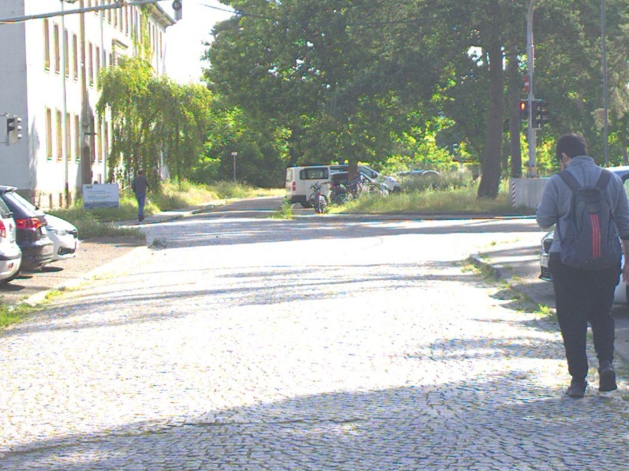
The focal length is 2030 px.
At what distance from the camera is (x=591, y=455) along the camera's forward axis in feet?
35.2

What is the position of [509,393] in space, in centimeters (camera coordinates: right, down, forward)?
(131, 105, 1364)

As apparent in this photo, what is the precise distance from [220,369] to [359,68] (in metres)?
64.9

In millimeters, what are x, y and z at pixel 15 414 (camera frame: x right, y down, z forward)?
(-1899, 1130, 12891)

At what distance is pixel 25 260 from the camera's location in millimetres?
24897

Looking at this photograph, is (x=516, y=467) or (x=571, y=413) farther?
(x=571, y=413)

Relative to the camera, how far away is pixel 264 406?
42.1ft

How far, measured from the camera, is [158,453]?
35.1ft

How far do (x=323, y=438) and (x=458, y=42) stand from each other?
57814 mm

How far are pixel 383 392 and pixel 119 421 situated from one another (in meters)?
2.15

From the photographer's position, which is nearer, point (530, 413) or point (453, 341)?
point (530, 413)

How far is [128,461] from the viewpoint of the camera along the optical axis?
1049 cm

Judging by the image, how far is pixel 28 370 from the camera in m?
15.8

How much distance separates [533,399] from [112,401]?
2.77 m

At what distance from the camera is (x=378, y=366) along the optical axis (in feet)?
50.3

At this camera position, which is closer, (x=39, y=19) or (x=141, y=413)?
(x=141, y=413)

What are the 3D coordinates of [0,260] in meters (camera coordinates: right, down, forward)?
(-3.81, 0.31, 24.63)

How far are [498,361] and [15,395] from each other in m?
4.01

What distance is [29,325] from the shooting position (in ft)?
70.8

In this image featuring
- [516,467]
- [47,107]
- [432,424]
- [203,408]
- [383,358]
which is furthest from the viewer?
[47,107]

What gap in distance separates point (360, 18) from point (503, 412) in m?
67.4

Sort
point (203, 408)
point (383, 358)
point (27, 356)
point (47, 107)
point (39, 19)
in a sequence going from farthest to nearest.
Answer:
point (47, 107) > point (39, 19) > point (27, 356) > point (383, 358) > point (203, 408)

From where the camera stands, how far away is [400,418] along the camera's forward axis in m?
12.3
